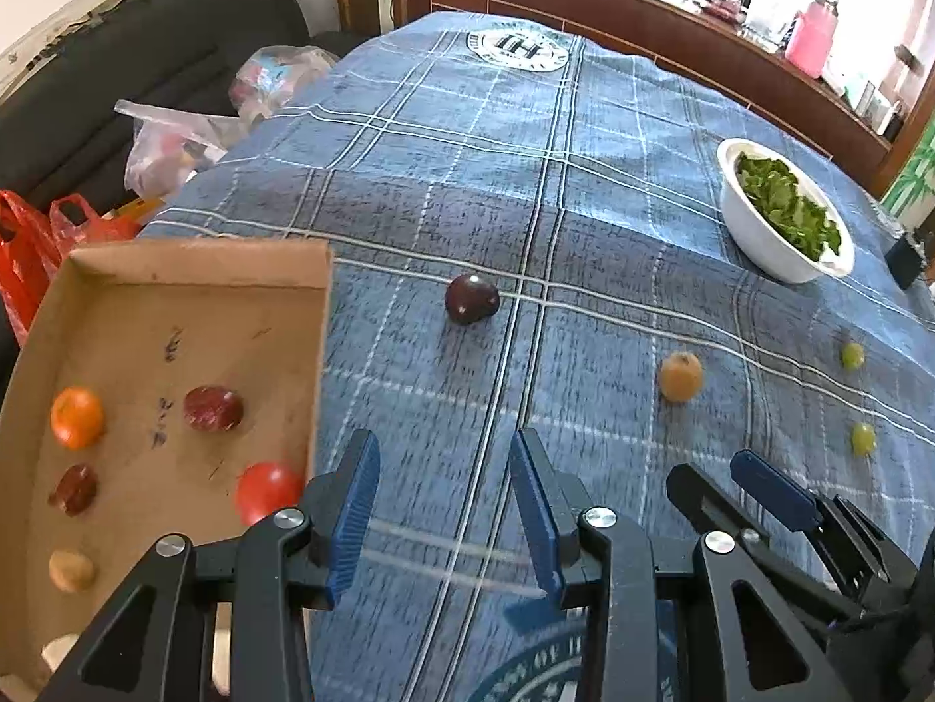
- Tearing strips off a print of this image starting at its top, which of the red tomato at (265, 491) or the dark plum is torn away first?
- the dark plum
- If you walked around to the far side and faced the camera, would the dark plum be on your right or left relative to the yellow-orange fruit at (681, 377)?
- right
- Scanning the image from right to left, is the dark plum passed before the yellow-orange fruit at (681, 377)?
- no
